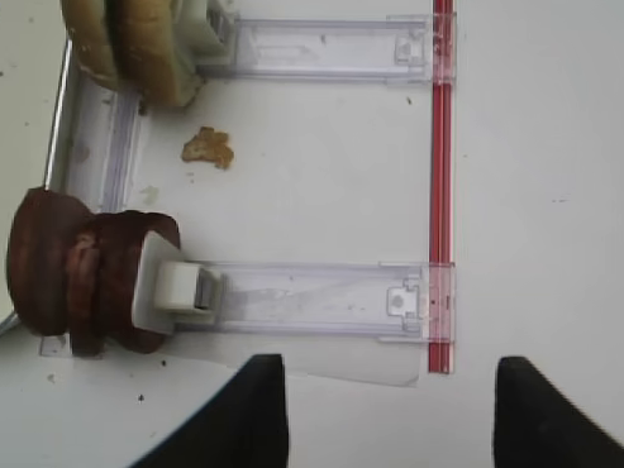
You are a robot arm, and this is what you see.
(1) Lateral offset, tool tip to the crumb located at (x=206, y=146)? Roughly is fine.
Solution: 4 in to the left
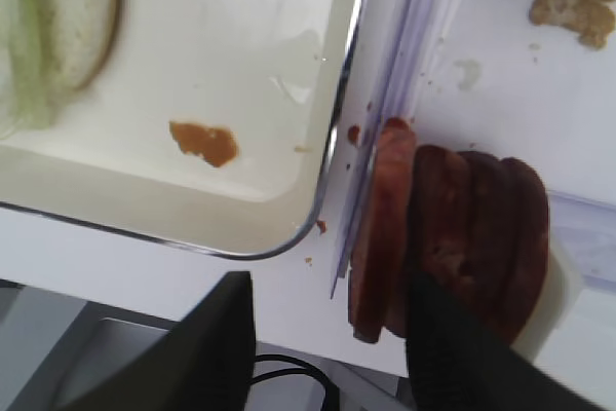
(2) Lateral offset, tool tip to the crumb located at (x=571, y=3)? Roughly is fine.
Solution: 3 in to the right
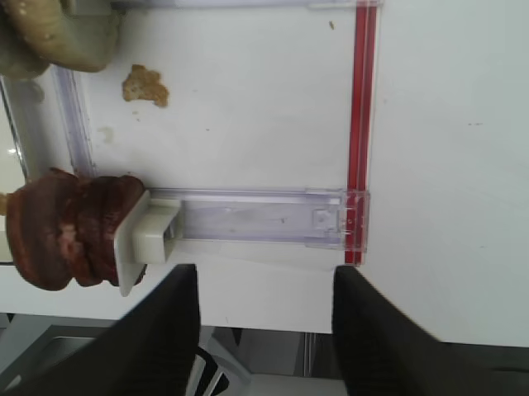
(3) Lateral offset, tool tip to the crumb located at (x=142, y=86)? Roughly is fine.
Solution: 3 in to the left
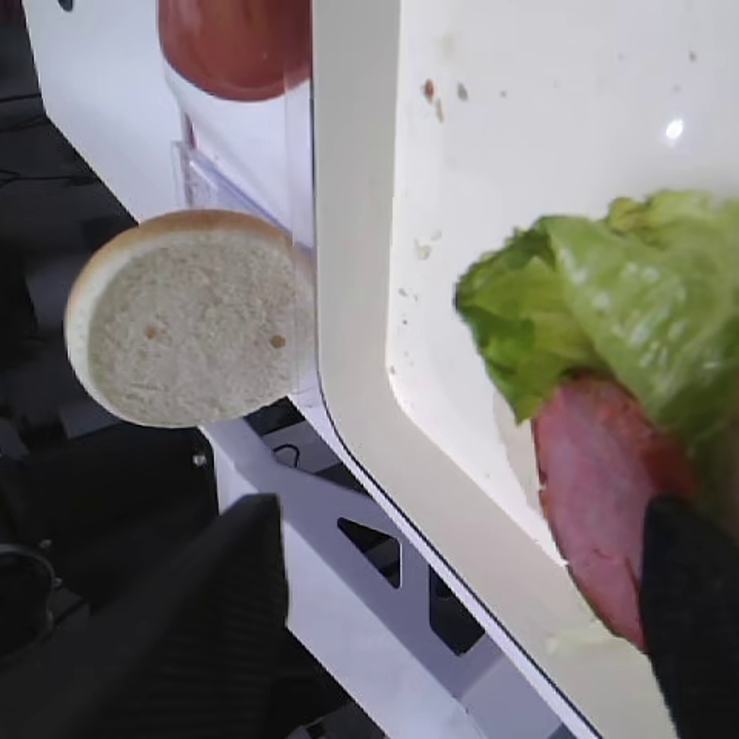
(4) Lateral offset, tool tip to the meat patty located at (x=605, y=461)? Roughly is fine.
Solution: 1 in to the right
